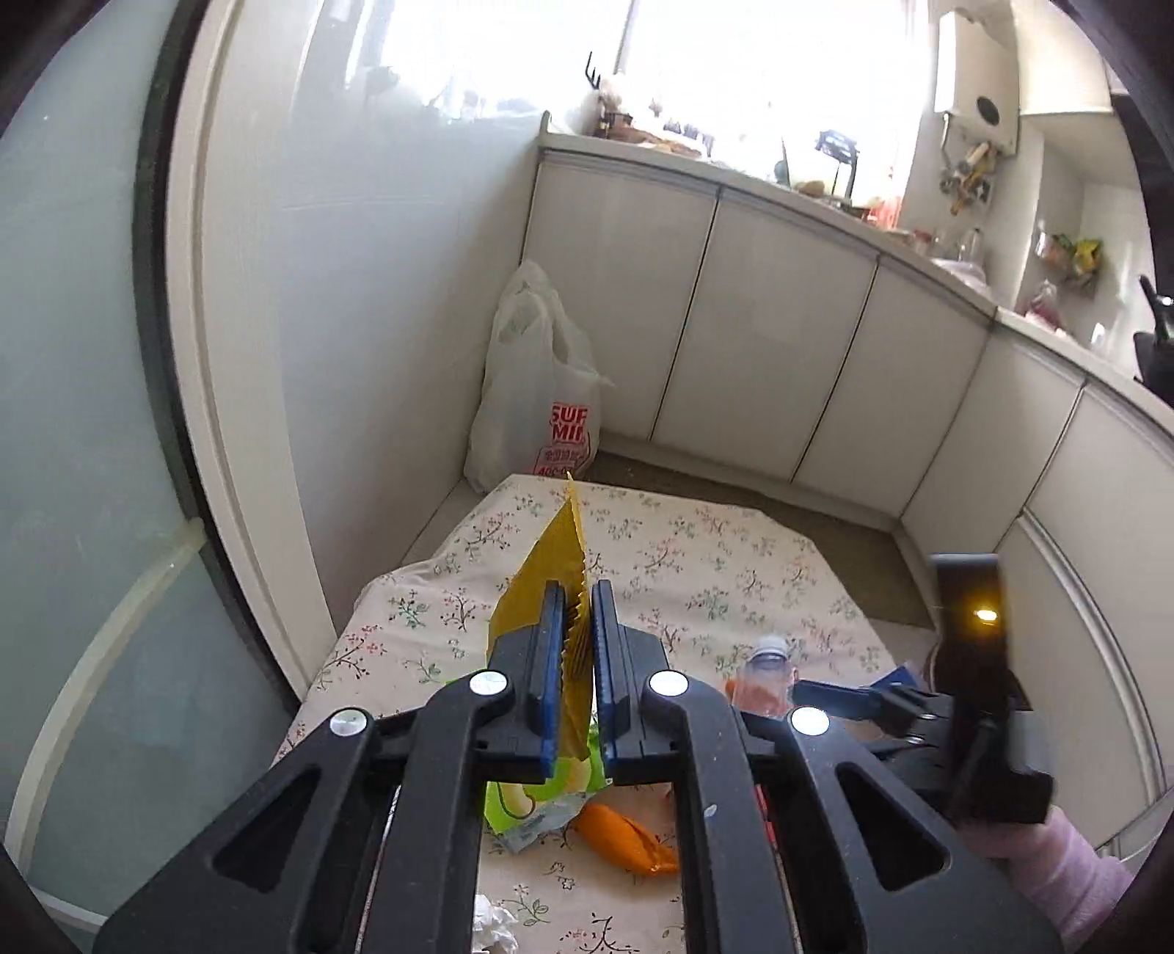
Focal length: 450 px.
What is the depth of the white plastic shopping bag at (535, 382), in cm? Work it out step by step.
Real size ≈ 24.5 cm
Endpoints: (485, 372), (599, 396)
Size in pixels = √((599 − 485)² + (396 − 372)²) = 116 px
Depth = focal length × real size ÷ size in pixels = 450 × 24.5 ÷ 116 = 95.0 cm
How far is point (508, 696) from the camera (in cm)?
7.3
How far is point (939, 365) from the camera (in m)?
0.862
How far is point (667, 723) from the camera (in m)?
0.069
